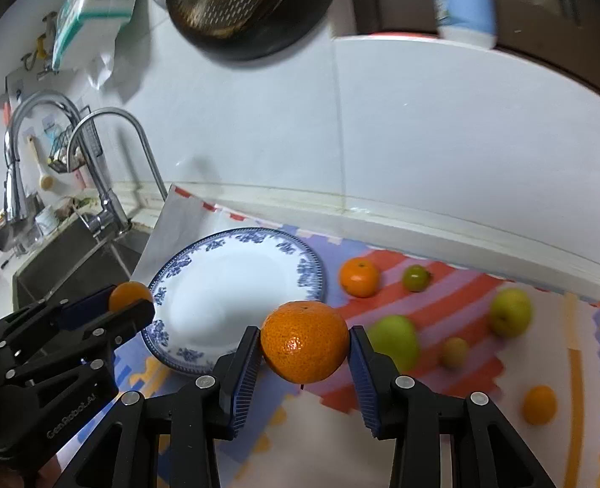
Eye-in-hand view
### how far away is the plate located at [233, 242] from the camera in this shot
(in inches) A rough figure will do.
Approx. 14in

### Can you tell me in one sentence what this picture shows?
A black robot gripper holds an orange over a colourful patterned counter with a blue-and-white plate and several fruits, next to a kitchen sink.

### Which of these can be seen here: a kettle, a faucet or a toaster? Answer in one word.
Faucet

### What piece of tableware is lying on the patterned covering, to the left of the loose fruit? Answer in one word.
Plate

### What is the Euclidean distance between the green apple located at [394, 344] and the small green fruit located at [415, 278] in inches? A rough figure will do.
Approx. 4in

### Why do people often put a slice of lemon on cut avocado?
To slow browning

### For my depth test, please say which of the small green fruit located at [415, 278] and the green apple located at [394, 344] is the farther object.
The small green fruit

